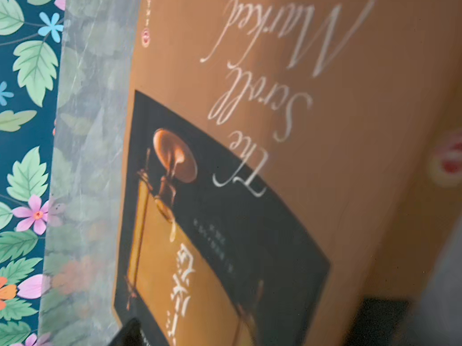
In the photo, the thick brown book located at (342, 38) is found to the right of the gripper.
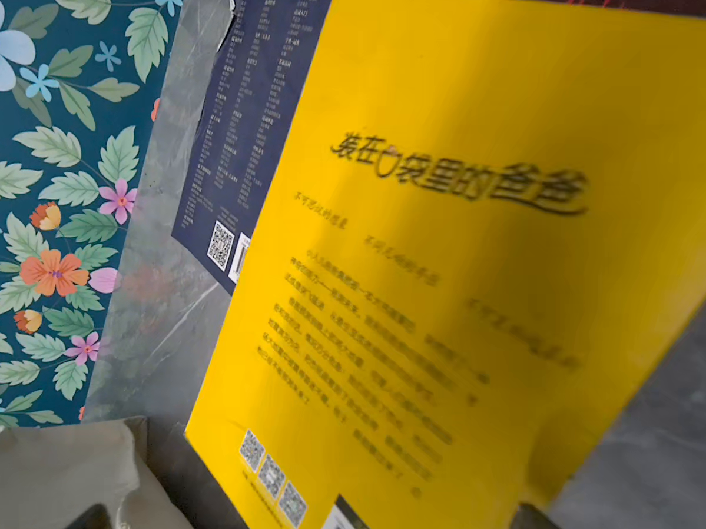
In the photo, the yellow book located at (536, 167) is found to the right of the gripper.
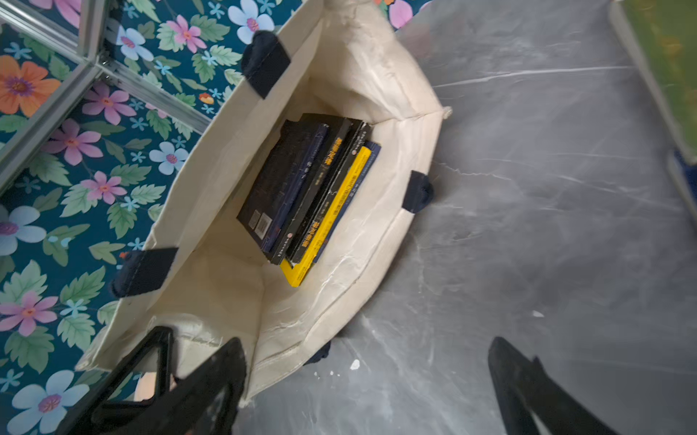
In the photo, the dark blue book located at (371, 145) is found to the right of the gripper.
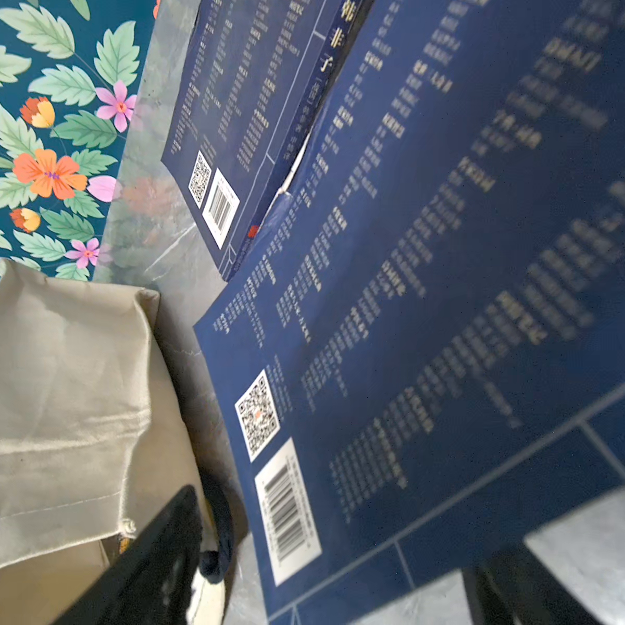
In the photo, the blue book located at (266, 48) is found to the left of the gripper.
